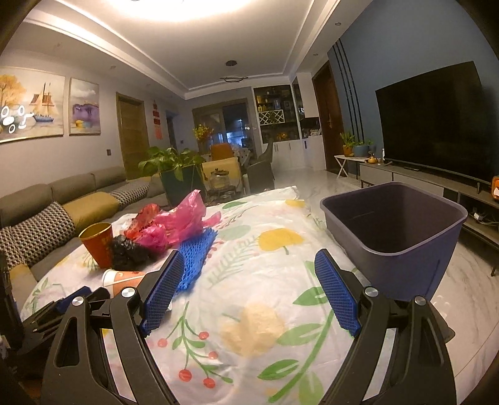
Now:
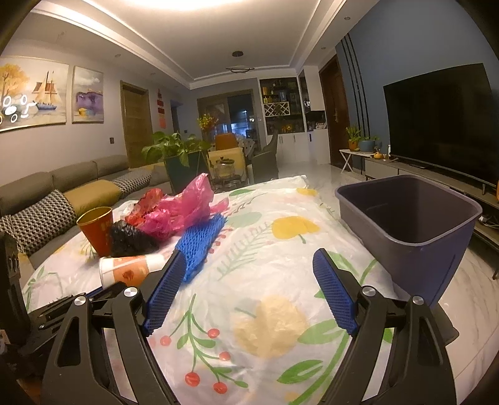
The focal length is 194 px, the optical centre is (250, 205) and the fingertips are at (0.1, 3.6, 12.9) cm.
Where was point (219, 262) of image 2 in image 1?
[210, 273]
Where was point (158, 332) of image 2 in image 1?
[156, 335]
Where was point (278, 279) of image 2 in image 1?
[261, 288]
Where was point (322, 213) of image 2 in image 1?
[308, 224]
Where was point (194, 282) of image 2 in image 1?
[187, 291]
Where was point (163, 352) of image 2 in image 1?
[160, 352]
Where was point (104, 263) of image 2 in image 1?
[107, 278]
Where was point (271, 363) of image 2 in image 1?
[253, 361]
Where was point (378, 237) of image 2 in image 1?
[357, 248]
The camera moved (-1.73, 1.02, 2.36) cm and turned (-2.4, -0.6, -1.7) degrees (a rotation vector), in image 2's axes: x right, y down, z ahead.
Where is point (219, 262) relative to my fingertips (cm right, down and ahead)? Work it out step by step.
Match in image 1: (210, 273)
Lens distortion: small
Without the rotation = (210, 273) rotated by (2.4, 0.6, 1.7) degrees = (211, 263)
Shift in x = 211 − 219 = -8 px, too small to triangulate
Depth ≈ 23.9 cm
Right of the camera ≈ -4.1 cm
Down from the camera ≈ 7.3 cm
Offset = (right, down, depth) − fingertips = (-4.1, 7.3, 23.9) − (0.1, 3.6, 12.9) = (-4.2, 3.7, 11.0) cm
Between the fingers? no
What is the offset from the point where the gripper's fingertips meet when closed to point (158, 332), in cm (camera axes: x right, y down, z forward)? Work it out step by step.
Match in image 1: (156, 335)
Lens distortion: too large to triangulate
Depth ≈ 14.6 cm
Right of the camera ≈ -9.2 cm
Down from the camera ≈ 12.7 cm
Offset = (right, down, depth) − fingertips = (-9.2, 12.7, 14.6) − (0.1, 3.6, 12.9) = (-9.3, 9.1, 1.7) cm
Between the fingers? no
